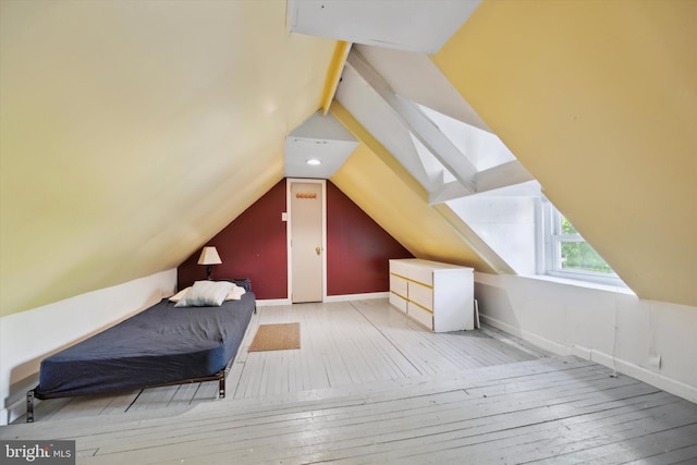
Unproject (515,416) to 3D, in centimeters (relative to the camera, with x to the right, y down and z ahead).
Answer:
(94, 103, 147)

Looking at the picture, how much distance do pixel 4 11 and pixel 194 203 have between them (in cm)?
195

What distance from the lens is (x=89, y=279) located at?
2.05m

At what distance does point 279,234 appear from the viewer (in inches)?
177

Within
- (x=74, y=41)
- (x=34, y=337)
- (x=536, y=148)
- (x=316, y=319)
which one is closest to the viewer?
(x=74, y=41)

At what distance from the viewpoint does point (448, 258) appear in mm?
3850

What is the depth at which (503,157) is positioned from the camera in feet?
7.98

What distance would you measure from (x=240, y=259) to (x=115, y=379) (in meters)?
2.71

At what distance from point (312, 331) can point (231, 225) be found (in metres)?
2.29

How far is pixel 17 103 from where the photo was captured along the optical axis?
2.35 ft

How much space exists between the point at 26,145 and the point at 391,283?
4.08 m

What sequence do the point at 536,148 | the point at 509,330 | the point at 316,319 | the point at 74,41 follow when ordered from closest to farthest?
the point at 74,41 → the point at 536,148 → the point at 509,330 → the point at 316,319

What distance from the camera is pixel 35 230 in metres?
1.17

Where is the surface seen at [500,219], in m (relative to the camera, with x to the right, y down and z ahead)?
(1.68, -0.14, 2.89)

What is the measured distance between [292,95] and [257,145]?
23.3 inches

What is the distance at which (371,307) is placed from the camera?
4.24 metres

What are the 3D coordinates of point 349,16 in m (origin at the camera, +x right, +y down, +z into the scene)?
(0.00, -0.91, 1.10)

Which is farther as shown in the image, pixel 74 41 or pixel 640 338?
pixel 640 338

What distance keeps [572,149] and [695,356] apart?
5.33 ft

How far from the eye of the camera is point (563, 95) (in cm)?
114

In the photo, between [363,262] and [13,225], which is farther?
[363,262]

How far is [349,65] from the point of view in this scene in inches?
78.1

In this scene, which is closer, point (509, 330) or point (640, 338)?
point (640, 338)
